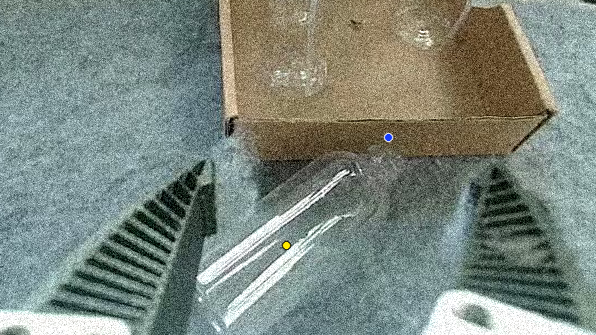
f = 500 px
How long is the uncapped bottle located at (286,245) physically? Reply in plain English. close to 126 mm
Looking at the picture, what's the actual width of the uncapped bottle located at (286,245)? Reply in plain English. Approximately 47 mm.
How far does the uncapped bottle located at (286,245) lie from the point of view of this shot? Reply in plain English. Maybe 233 mm.
